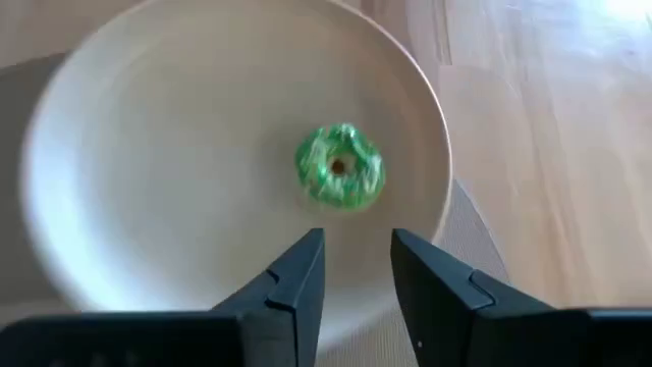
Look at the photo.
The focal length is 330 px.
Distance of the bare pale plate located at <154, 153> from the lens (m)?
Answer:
Looks like 0.161 m.
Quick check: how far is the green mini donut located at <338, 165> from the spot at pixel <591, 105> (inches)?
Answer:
I get 7.6 in.
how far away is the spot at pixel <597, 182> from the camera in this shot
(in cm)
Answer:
Estimated at 20.8 cm.
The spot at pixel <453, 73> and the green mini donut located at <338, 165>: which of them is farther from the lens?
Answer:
The spot at pixel <453, 73> is the farther one.
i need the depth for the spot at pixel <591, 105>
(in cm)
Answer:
Looks like 22.7 cm.
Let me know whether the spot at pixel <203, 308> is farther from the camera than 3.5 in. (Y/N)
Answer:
Y
